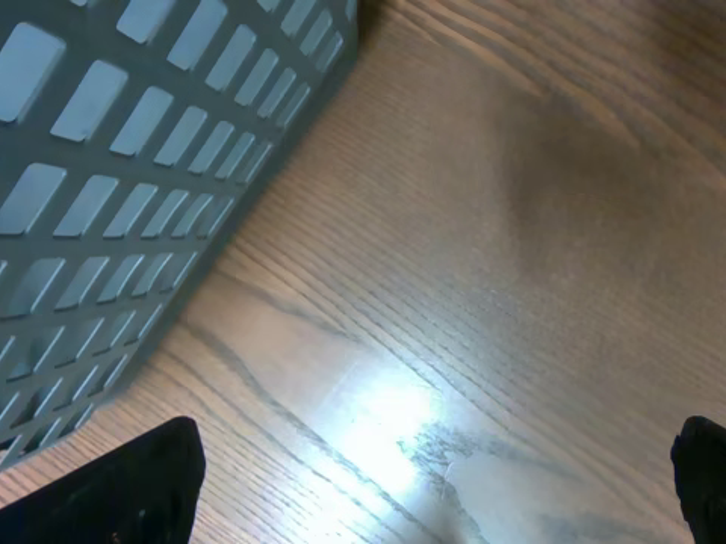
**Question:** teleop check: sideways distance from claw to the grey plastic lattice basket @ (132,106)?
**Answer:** 98 mm left

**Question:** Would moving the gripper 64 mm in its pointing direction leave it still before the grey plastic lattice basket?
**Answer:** yes

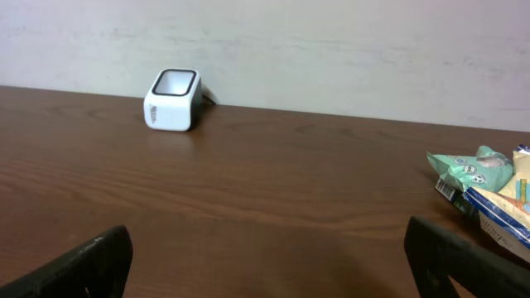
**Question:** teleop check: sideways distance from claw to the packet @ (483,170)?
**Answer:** 282 mm right

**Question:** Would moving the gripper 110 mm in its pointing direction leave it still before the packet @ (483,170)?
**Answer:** yes

